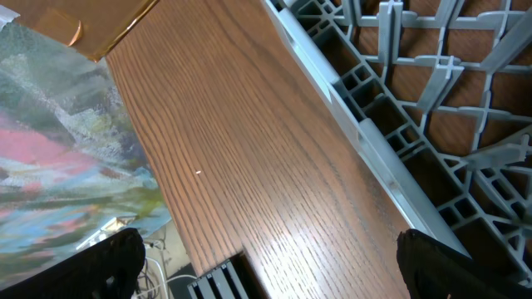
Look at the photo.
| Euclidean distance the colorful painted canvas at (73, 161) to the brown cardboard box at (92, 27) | 35.4 cm |
